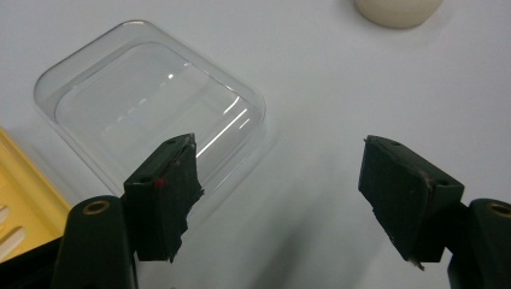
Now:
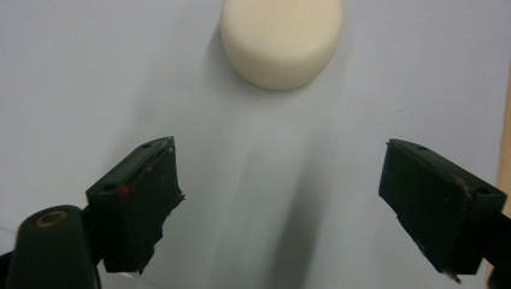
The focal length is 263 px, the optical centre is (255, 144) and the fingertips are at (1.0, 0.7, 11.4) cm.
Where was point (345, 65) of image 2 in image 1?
[443, 26]
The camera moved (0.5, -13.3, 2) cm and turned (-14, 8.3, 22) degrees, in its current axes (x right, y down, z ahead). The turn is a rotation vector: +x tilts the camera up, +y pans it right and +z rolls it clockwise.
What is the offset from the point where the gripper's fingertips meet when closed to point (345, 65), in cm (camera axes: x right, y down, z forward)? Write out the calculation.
Match in image 1: (443, 26)
Lens distortion: small
Corrected for the turn = (443, 26) rotated by (14, -8.3, -22) degrees = (345, -113)
Shift in y = -113 - 65 = -178 px
Pixels from centre = -113 - 144 = -257 px
Depth = (focal length * move down - pixels from centre * move ahead) / shift = (263 * (-13.3) - (-257) * 2) / (-178) = (-3497.9 - (-514)) / (-178) = -2983.9 / (-178) = 16.8 cm
Right of the camera = (x - centre x) * depth / focal length = (345 - 255) * 16.8 / 263 = 5.7 cm
Down from the camera = (y - centre y) * depth / focal length = (65 - 144) * 16.8 / 263 = -5.0 cm
From the fingertips = (right, down, depth) - fingertips = (5.7, -5.0, 16.8) - (1.0, 0.7, 11.4) = (4.7, -5.7, 5.4) cm
Would closing now pinch that exact spot? no
